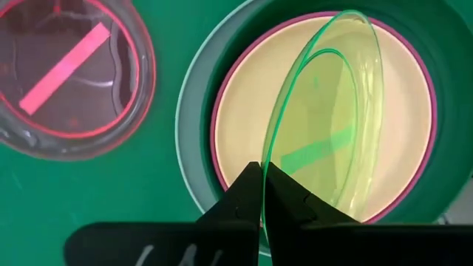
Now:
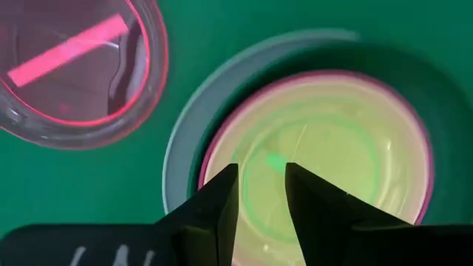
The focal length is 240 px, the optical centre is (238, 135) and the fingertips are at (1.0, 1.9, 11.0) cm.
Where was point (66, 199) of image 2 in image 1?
[98, 204]
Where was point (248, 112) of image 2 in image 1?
[239, 70]
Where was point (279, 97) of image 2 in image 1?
[265, 47]
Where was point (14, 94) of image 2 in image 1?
[26, 121]
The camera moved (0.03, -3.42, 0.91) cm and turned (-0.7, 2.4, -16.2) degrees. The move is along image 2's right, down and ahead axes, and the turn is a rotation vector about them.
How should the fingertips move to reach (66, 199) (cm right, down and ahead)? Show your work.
In image 1: (98, 204)
Lens distortion: small
Corrected for the turn = (98, 204) rotated by (0.7, -2.4, 16.2) degrees = (71, 159)
Parallax in y = 159 - 199 = -40 px
Pixels from centre = 159 - 135 = 24 px
Depth = (focal length * move down - pixels from centre * move ahead) / parallax = (240 * (-3.42) - 24 * 0.91) / (-40) = (-820.8 - 21.84) / (-40) = -842.64 / (-40) = 21.1 cm
Right of the camera ~ -15.3 cm
Down from the camera ~ 5.7 cm
From the fingertips = (right, down, depth) - fingertips = (-15.3, 5.7, 21.1) - (1.0, 1.9, 11.0) = (-16.3, 3.8, 10.1) cm
Between the fingers? no
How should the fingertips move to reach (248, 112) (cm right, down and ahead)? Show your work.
In image 1: (239, 70)
Lens distortion: small
Corrected for the turn = (239, 70) rotated by (0.7, -2.4, 16.2) degrees = (248, 68)
Parallax in y = 68 - 112 = -44 px
Pixels from centre = 68 - 135 = -67 px
Depth = (focal length * move down - pixels from centre * move ahead) / parallax = (240 * (-3.42) - (-67) * 0.91) / (-44) = (-820.8 - (-60.97)) / (-44) = -759.83 / (-44) = 17.3 cm
Right of the camera = (x - centre x) * depth / focal length = (248 - 238) * 17.3 / 240 = 0.7 cm
Down from the camera = (y - centre y) * depth / focal length = (112 - 135) * 17.3 / 240 = -1.7 cm
From the fingertips = (right, down, depth) - fingertips = (0.7, -1.7, 17.3) - (1.0, 1.9, 11.0) = (-0.3, -3.6, 6.3) cm
Between the fingers? no
